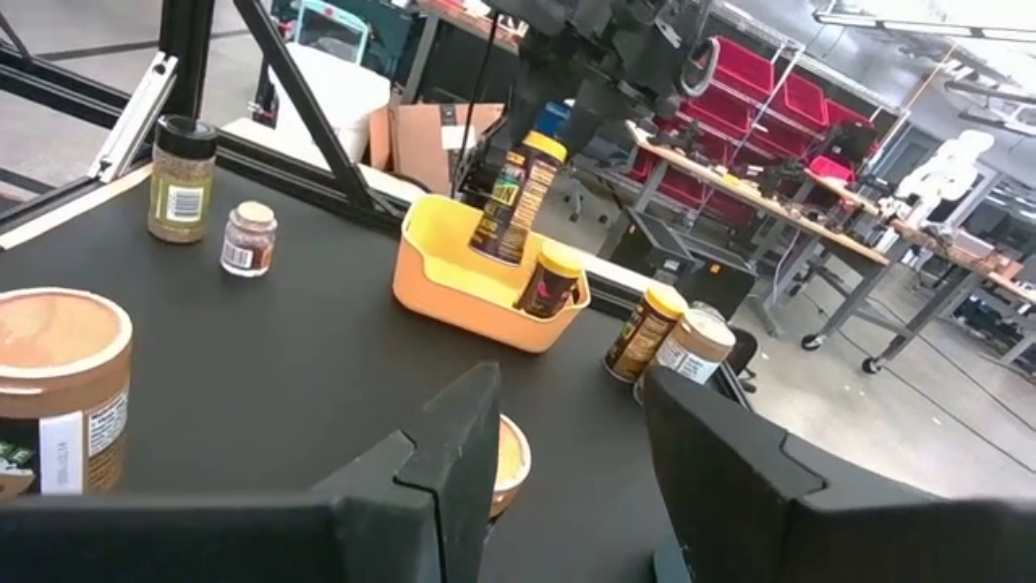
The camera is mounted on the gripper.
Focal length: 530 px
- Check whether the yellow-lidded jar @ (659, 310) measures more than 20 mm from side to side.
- yes
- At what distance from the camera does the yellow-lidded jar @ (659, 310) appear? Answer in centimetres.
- roughly 55.5 cm
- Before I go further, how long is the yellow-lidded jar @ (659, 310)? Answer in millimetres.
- roughly 118 mm
